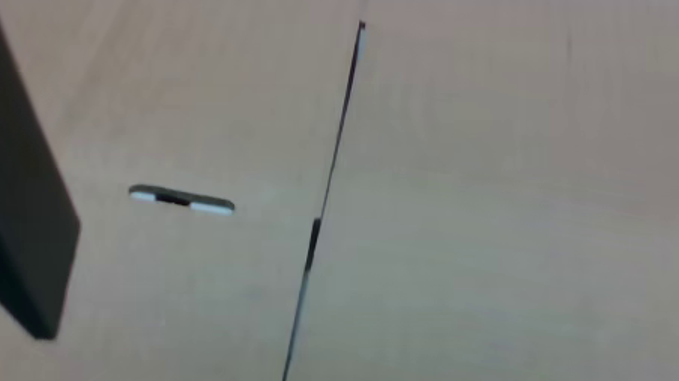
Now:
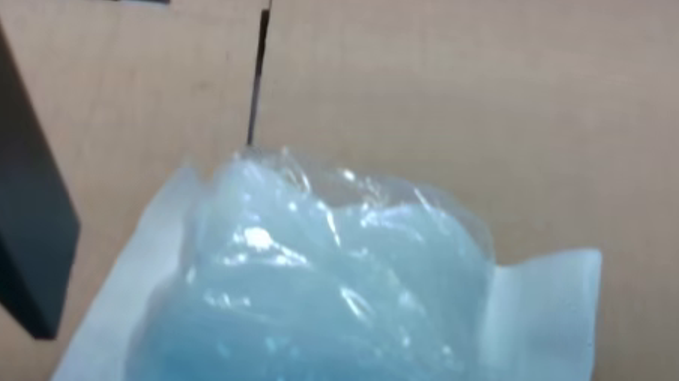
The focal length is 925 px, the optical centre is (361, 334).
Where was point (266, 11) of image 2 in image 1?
[318, 220]
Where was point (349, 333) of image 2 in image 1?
out of view
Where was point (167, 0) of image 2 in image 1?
[232, 207]
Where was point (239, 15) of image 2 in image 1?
[293, 222]
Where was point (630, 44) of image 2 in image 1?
[652, 263]
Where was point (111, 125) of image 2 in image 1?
[170, 331]
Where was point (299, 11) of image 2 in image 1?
[349, 218]
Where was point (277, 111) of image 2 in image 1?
[318, 322]
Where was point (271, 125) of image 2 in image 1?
[311, 336]
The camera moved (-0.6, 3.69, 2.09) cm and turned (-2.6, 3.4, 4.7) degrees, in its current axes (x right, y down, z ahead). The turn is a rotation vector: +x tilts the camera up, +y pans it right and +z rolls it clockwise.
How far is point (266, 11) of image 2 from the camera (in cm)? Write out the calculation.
Match in image 1: (318, 220)
Lens distortion: small
Without the rotation = (318, 220) rotated by (2.6, -3.4, -4.7) degrees = (251, 183)
Shift in y = 183 - 11 = 172 px
Pixels from centre = 183 - 334 = -151 px
Depth = (focal length * move down - pixels from centre * move ahead) / shift = (925 * 3.69 - (-151) * 2.09) / 172 = (3413.25 - (-315.59)) / 172 = 3728.84 / 172 = 21.7 cm
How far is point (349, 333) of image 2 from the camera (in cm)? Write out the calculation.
Match in image 1: out of view, so can't triangulate
Depth ~ 12.5 cm
